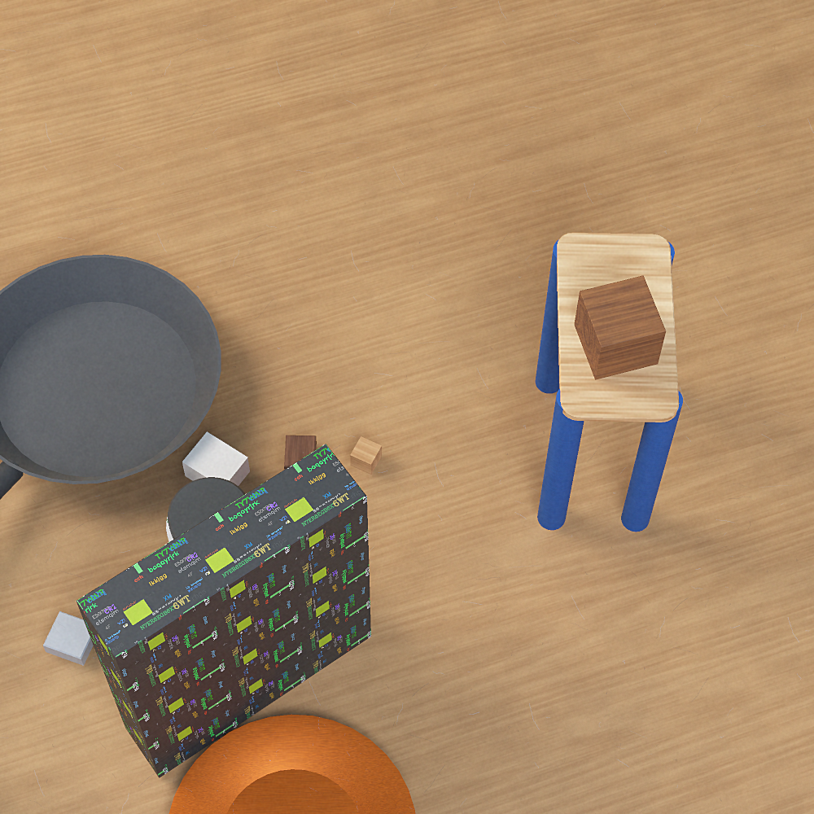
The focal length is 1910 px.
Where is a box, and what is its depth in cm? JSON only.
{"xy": [235, 610], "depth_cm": 143.0}
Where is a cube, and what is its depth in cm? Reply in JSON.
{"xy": [619, 327], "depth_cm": 149.4}
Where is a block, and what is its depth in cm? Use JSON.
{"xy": [69, 639], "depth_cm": 165.2}
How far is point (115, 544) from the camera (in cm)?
171.3
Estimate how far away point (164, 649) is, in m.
1.403
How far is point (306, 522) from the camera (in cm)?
140.8
